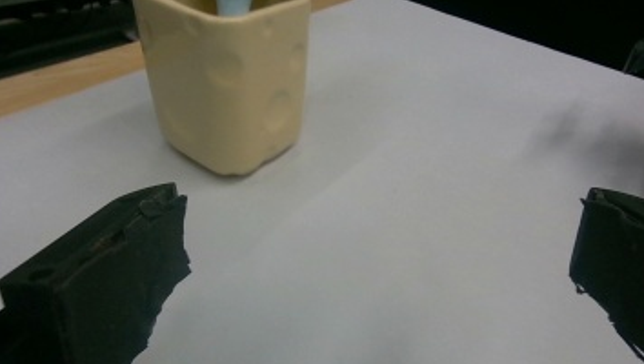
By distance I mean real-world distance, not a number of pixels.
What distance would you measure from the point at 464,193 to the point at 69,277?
0.887ft

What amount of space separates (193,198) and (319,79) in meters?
0.194

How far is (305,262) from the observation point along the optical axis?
0.755 feet

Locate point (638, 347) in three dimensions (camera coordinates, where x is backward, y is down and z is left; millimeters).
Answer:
(-70, 30, -58)

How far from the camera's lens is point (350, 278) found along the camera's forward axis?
8.84 inches

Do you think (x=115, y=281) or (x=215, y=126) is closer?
(x=115, y=281)

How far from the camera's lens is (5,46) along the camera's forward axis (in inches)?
63.14

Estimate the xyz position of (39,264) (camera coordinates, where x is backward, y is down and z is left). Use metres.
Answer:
(-0.060, 0.012, 0.042)

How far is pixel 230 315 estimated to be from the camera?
202mm

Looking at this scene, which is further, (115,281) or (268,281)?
(268,281)

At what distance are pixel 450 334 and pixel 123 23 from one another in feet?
6.872

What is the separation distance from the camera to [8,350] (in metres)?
0.057

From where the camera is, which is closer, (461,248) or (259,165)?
(461,248)

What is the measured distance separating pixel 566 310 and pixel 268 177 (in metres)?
0.205

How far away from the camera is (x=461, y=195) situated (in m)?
0.287

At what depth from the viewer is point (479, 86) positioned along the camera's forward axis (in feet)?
1.377

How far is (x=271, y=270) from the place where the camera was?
22.5cm
